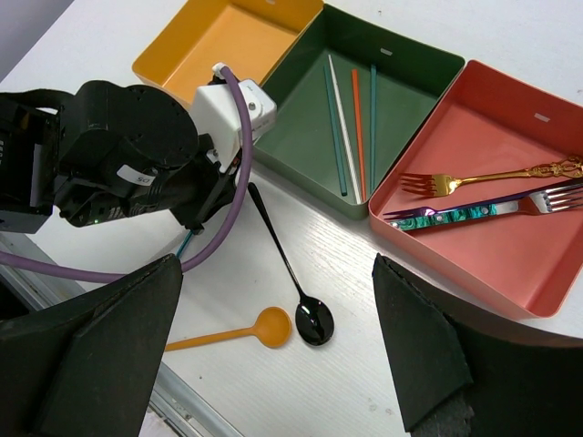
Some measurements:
Question: Approach-axis distance from fingertips to the orange spoon at x=271, y=328, please.
[a] 19 centimeters
[b] 31 centimeters
[c] 12 centimeters
[d] 7 centimeters
Answer: [d]

Question: Do you know how far the fingertips are from the black spoon at x=314, y=322?
[a] 23 centimeters
[b] 50 centimeters
[c] 11 centimeters
[d] 107 centimeters
Answer: [a]

Question: Please find the distance between the gold fork and the gripper's fingertips.
[a] 56 centimeters
[b] 30 centimeters
Answer: [b]

Question: Is it a move to the right to line the TCP up with the orange spoon at x=271, y=328?
[a] No
[b] Yes
Answer: [a]

Question: What distance along the pointing axis separates the jaws from the red tray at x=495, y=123?
[a] 27 centimeters
[b] 16 centimeters
Answer: [a]

Question: In which lateral direction, left or right, does the red tray sit relative to the gripper?
[a] right
[b] left
Answer: [a]

